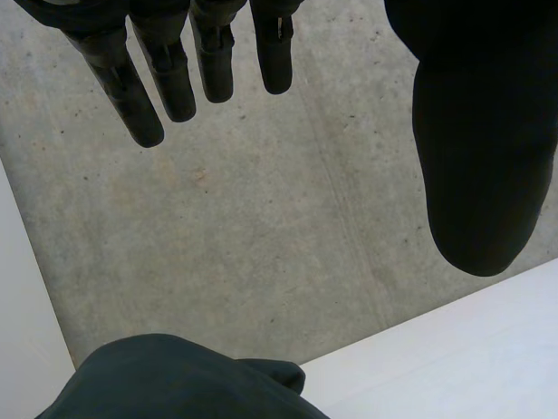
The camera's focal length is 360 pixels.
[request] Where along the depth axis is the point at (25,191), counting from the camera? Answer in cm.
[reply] It's 64.1 centimeters away.
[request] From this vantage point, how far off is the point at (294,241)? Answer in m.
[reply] The camera is 0.694 meters from the point at (294,241).
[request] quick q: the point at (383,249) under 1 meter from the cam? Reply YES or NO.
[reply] YES
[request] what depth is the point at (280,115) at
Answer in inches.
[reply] The point at (280,115) sits about 27.6 inches away.
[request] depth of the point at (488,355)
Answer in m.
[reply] Somewhere near 0.492 meters.
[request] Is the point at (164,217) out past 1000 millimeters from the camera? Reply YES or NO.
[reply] NO
